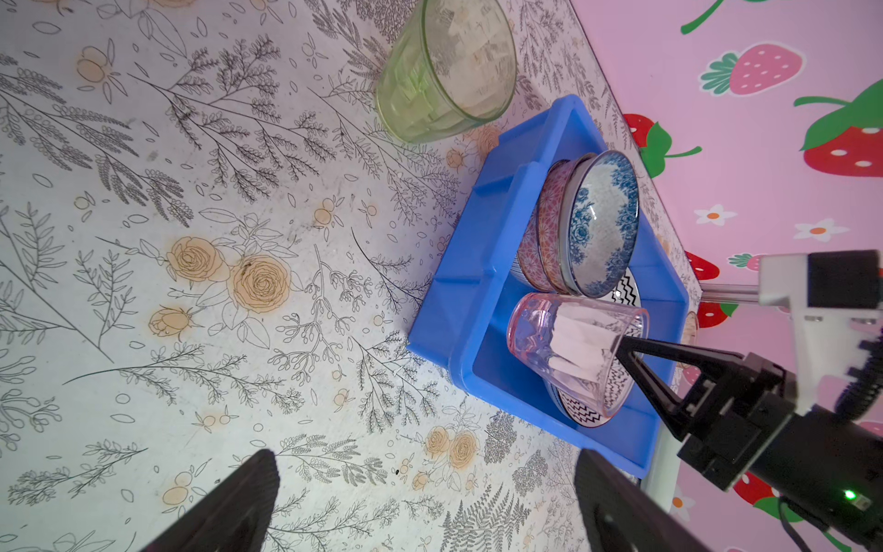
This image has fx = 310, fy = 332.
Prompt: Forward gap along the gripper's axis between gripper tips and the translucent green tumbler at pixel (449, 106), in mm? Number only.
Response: 167

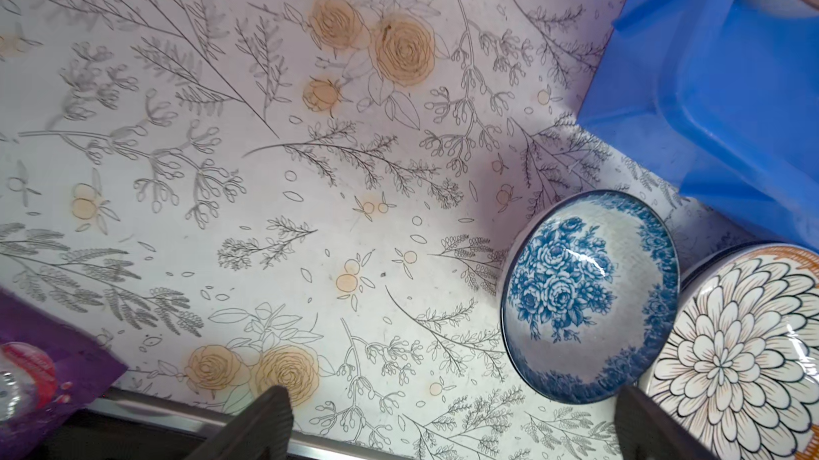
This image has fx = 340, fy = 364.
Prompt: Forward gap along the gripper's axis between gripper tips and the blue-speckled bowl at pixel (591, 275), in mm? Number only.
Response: 132

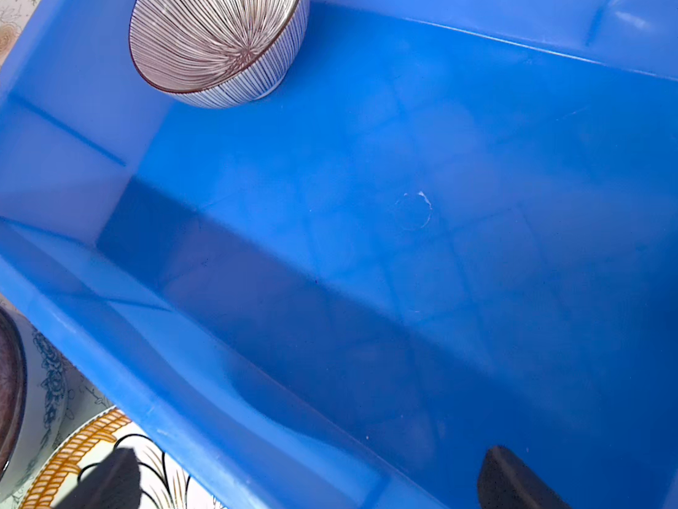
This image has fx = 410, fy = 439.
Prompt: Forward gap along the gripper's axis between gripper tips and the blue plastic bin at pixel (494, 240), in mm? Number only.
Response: 120

